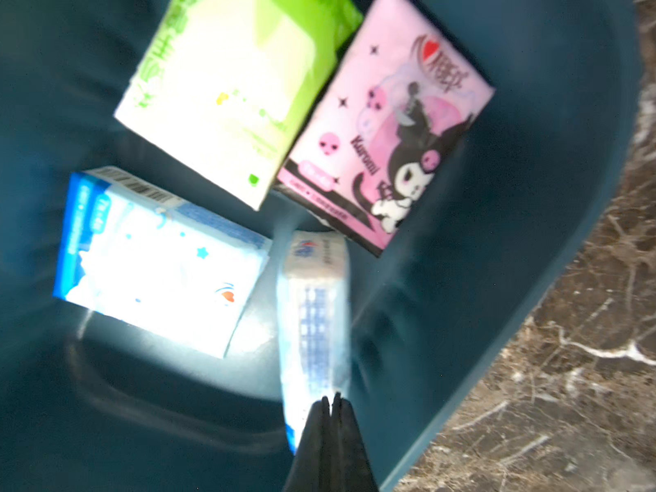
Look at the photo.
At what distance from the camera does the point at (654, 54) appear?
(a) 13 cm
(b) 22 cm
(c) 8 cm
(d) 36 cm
a
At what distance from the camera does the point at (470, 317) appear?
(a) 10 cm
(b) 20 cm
a
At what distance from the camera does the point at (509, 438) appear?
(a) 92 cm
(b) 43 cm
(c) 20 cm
c
